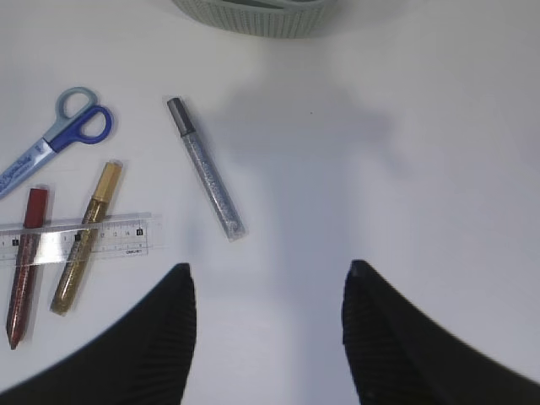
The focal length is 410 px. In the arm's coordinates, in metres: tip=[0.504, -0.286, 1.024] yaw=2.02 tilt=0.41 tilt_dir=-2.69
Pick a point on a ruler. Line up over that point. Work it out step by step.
Ruler: at (73, 236)
Spot straight below the gripper: (262, 212)
Offset right in the picture ~ -0.154 m
Offset up in the picture ~ -0.018 m
Picture right, in the arm's axes = (cos(yaw), sin(yaw)) = (cos(2.02), sin(2.02)) = (-0.434, 0.901)
Picture up, in the arm's axes = (-sin(yaw), cos(yaw)) = (-0.901, -0.434)
Move = offset right * picture right + offset up * picture up = -0.154 * (-0.434, 0.901) + (-0.018) * (-0.901, -0.434) = (0.083, -0.131) m
Goal = tip + move = (0.504, -0.286) + (0.083, -0.131) = (0.587, -0.417) m
Distance to move = sqrt(0.083**2 + (-0.131)**2) = 0.155 m
Lined up already (within 0.02 m)? 0.155 >= 0.02, so no
